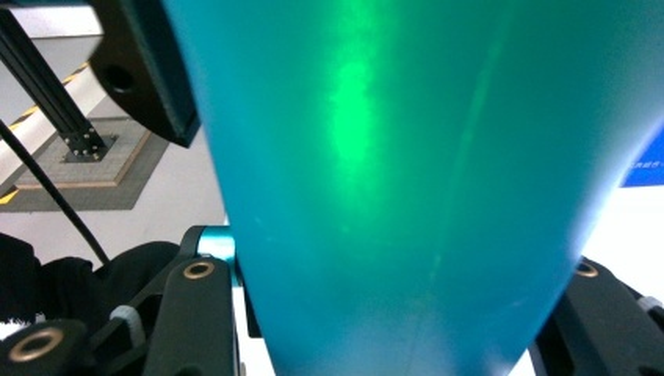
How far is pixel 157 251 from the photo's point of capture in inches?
14.91

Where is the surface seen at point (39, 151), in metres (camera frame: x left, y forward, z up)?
(1.528, 1.772, 0.198)

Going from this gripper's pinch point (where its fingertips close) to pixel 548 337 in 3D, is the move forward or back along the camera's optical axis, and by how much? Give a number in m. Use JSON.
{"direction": "back", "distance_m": 0.039}

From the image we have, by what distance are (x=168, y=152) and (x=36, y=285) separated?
158.8 centimetres

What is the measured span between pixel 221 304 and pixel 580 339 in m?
0.068

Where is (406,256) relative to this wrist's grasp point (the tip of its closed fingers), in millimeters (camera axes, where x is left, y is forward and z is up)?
(-2, -63, -2)

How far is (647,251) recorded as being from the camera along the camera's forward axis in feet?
0.791

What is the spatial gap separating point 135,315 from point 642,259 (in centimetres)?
30.9

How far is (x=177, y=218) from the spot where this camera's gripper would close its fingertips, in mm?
1446

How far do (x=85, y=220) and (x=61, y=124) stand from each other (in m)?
0.531

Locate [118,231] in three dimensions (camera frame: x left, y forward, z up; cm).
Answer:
(86.5, 137.5, -17.2)

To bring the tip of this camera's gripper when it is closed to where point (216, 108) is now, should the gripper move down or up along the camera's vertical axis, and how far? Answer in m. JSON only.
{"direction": "up", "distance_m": 0.019}

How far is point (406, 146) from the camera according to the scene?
4.0 centimetres

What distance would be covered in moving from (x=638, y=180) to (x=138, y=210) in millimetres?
1595

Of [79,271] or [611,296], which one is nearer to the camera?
[611,296]

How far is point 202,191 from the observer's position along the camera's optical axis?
4.954 ft

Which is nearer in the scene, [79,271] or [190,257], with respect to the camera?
[190,257]

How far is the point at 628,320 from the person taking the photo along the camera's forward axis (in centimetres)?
6.5

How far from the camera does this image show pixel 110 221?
4.651 ft

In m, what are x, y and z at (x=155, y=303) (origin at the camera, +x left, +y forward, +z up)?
(0.040, 0.078, -0.026)

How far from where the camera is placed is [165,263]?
1.192 feet

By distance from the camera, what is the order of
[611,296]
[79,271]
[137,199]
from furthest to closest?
[137,199], [79,271], [611,296]

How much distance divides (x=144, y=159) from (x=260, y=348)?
1760mm

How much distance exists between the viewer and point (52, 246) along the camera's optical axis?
1381mm

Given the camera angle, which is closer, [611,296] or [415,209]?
[415,209]

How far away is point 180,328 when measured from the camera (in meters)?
0.060

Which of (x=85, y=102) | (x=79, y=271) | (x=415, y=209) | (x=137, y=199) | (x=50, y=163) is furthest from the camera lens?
(x=85, y=102)
